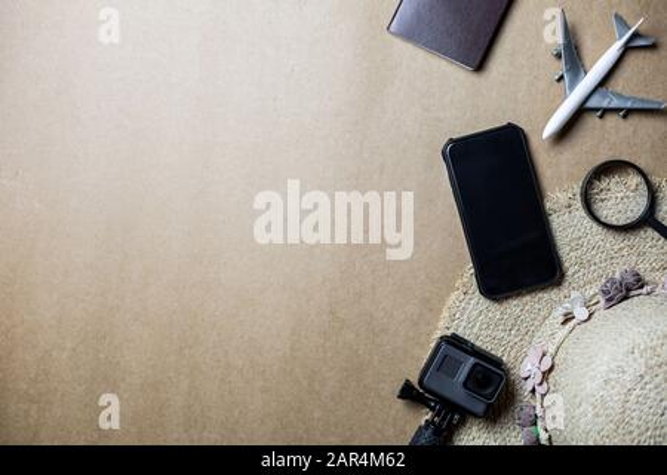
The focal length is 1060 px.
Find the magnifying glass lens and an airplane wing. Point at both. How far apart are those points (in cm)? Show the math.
Magnifying glass lens: at (618, 196), depth ≈ 91.6 cm
Airplane wing: at (569, 58), depth ≈ 92.2 cm
Gap in the image plane ≈ 12.7 cm
Depth gap = 92.2 − 91.6 = 0.6 cm
Distance = √(gap in the image plane² + depth gap²) = √(12.7² + 0.6²) = 12.7 cm
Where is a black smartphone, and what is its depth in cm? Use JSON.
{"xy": [501, 213], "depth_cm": 91.5}
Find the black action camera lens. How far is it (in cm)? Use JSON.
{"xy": [483, 382], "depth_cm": 89.0}
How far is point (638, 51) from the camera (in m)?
0.930
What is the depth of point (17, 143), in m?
0.952
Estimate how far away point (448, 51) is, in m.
0.935
